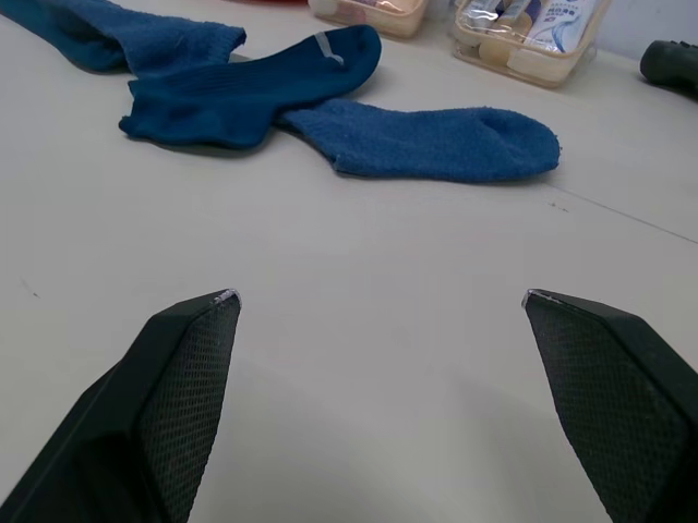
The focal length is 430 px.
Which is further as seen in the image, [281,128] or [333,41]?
[333,41]

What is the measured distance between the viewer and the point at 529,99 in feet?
1.14

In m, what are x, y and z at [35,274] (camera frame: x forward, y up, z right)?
(0.146, -0.004, -0.109)

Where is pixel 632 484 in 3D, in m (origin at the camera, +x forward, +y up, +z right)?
(0.064, -0.034, 0.043)

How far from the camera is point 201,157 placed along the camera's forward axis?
219 mm

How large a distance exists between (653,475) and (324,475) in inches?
2.73

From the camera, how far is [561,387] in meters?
0.09

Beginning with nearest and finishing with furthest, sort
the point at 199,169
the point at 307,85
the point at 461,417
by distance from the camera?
the point at 461,417
the point at 199,169
the point at 307,85

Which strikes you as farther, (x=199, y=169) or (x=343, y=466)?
(x=199, y=169)

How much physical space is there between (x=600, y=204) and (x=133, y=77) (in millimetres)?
302

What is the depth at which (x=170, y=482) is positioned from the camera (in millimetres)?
63

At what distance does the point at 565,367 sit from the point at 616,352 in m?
0.02

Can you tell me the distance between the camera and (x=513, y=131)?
267 millimetres

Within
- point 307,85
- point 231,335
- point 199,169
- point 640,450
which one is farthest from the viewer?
point 307,85

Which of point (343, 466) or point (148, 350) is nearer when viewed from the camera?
point (148, 350)

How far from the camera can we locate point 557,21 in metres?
0.37

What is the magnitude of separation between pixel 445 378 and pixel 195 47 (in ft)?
0.90

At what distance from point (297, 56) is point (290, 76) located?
0.111 ft

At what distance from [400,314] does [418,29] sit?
38.2cm

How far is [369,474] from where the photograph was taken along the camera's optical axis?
0.11m

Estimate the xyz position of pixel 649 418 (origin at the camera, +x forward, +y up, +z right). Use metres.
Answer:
(0.061, -0.023, 0.044)

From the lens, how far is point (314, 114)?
0.25m

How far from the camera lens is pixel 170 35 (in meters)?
0.28
